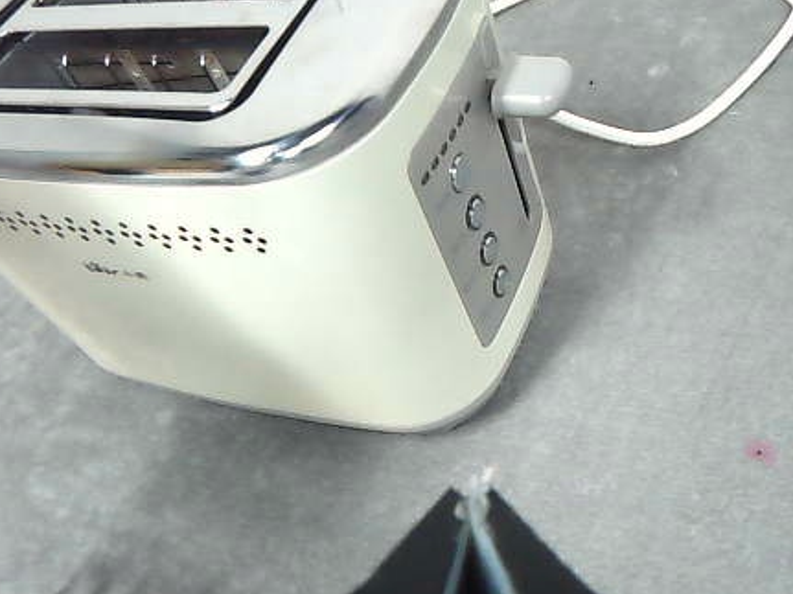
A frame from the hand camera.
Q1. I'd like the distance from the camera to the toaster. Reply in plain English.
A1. Its depth is about 25.7 centimetres.

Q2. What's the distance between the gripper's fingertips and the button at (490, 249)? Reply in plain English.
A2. 21.7 centimetres.

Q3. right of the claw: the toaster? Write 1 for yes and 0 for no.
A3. 0

